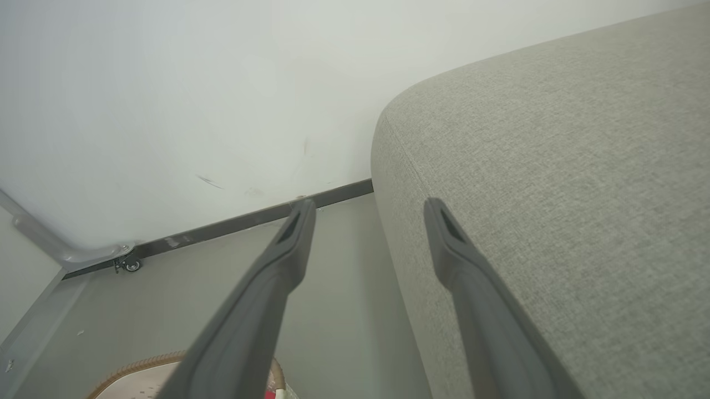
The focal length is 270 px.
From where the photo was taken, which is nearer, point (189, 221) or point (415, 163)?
point (415, 163)

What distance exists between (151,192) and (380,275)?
0.618m

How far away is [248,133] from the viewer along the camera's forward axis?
0.624 meters

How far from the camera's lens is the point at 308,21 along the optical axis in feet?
1.643

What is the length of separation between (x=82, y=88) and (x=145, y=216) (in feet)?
1.092

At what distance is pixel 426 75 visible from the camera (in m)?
0.582

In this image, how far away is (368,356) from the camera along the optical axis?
460 millimetres

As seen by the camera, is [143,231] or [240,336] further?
[143,231]

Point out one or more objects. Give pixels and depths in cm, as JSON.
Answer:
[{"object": "pale wall", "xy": [166, 82], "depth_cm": 53.8}, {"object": "dark skirting strip", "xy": [250, 222], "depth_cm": 78.0}]

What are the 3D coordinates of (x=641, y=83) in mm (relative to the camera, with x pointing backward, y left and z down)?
(-185, -204, -96)

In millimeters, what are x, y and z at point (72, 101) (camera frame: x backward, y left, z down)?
(-534, 588, -242)

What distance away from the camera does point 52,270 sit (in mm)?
685

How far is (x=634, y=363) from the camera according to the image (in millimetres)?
96

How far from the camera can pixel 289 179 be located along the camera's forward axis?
2.347 feet

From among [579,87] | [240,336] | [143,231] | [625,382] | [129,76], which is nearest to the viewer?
[240,336]

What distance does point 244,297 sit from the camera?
0.071 metres

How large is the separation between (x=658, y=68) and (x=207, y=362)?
327mm

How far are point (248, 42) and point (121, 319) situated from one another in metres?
0.706
